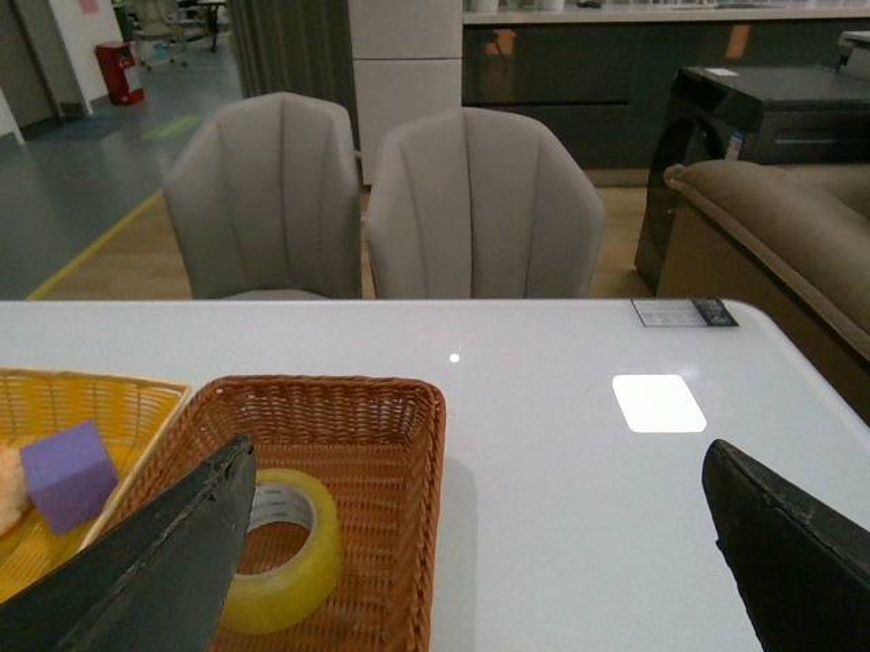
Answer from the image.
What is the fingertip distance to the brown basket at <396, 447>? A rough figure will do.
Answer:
447 millimeters
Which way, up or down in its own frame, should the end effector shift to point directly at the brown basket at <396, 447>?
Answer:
down
